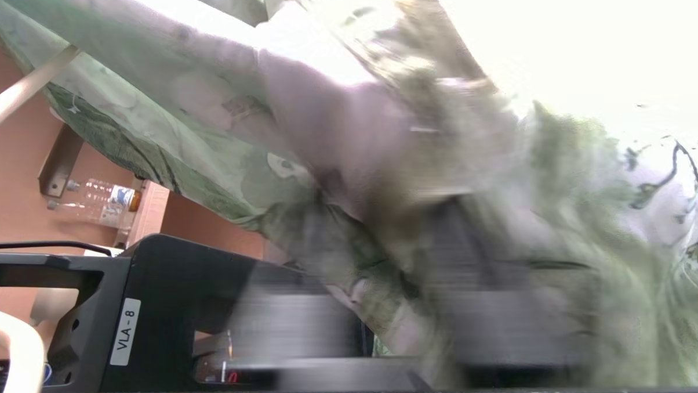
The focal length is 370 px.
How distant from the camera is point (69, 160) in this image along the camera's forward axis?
1.306 m

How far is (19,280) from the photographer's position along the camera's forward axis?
248mm

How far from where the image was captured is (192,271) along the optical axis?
0.284 meters

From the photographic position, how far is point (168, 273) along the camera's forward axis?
26.9 centimetres

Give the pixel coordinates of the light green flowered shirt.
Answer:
(204, 127)

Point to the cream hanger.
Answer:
(19, 93)

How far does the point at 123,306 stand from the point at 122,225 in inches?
46.88

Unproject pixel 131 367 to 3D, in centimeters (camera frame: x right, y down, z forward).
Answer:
(-13.5, 10.6, 22.9)

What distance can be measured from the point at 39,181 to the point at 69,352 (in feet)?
4.396

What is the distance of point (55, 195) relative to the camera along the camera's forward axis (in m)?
1.226

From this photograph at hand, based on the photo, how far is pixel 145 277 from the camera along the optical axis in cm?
25.6

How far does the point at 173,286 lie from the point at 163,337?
35 mm

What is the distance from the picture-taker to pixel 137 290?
250 mm

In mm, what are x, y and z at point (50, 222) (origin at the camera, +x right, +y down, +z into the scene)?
(-977, 85, 1199)

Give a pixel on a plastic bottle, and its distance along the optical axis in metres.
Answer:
(97, 200), 1.214 metres

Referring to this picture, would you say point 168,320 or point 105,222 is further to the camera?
point 105,222

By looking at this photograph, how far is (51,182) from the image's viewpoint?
4.047ft

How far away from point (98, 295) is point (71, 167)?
4.452 ft
